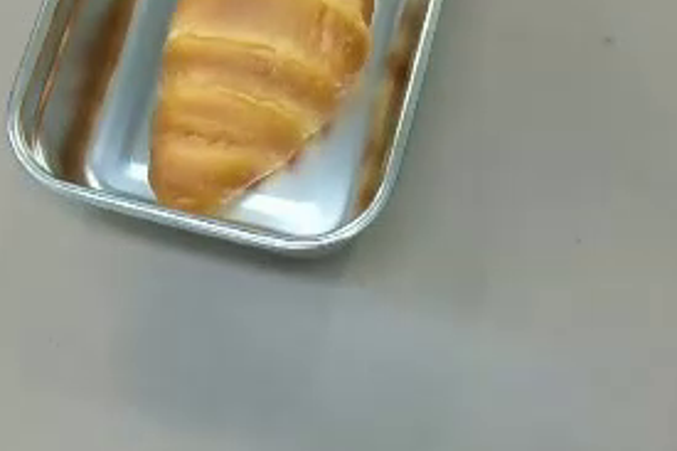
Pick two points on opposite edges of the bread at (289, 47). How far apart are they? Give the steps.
Physical size ≈ 7.0 cm
Edges: (174, 16), (364, 68)
Size in the image = √((364 - 174)² + (68 - 16)²) = 197 px
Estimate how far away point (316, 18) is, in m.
0.287
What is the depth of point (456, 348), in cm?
31.5
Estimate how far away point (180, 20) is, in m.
0.295
